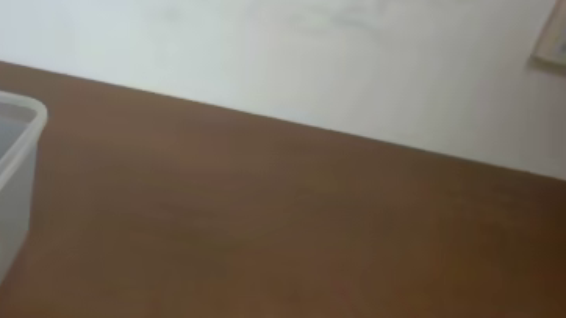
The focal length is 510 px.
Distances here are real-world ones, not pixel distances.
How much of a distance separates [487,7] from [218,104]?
323mm

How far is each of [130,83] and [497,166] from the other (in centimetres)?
47.6

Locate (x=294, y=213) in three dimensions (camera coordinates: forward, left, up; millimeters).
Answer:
(461, -9, -49)

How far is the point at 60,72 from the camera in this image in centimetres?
59.4

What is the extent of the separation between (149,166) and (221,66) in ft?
0.63

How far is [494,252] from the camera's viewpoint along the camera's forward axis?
49.4 cm

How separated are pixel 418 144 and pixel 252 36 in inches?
9.88

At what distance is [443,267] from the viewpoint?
450 mm

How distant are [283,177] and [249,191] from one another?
5.3 centimetres

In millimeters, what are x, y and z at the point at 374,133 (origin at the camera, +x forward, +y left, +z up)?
(656, -113, 31)

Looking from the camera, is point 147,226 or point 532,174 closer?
point 147,226

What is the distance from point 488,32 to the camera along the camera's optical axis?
1.967 feet

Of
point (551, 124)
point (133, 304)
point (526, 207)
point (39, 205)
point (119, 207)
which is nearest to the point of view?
point (133, 304)

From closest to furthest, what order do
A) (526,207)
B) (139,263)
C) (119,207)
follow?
(139,263) → (119,207) → (526,207)

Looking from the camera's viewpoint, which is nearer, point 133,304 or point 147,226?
point 133,304

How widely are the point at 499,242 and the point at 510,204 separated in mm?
97

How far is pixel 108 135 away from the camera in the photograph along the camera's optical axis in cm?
49.5

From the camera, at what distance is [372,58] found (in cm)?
61.0

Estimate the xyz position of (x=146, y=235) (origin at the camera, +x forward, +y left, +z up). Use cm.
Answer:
(37.9, 10.5, -5.9)

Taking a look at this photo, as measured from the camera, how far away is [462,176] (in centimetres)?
62.5

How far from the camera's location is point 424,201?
54.8 centimetres

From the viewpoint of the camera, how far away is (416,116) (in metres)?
0.65

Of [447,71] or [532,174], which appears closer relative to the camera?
[447,71]
